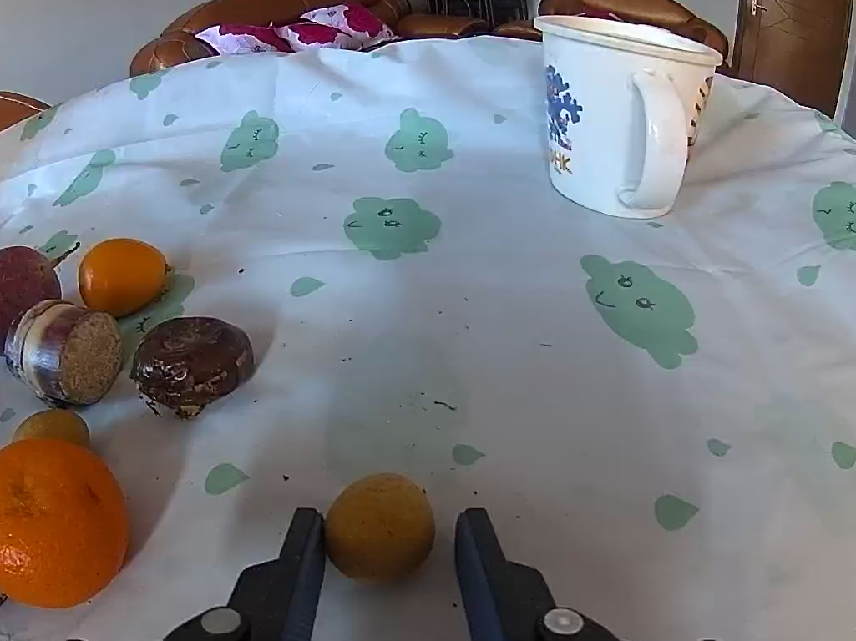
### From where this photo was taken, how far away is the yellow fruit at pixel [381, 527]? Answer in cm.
11.0 cm or so.

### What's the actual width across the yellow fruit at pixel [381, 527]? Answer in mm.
Probably around 25 mm.

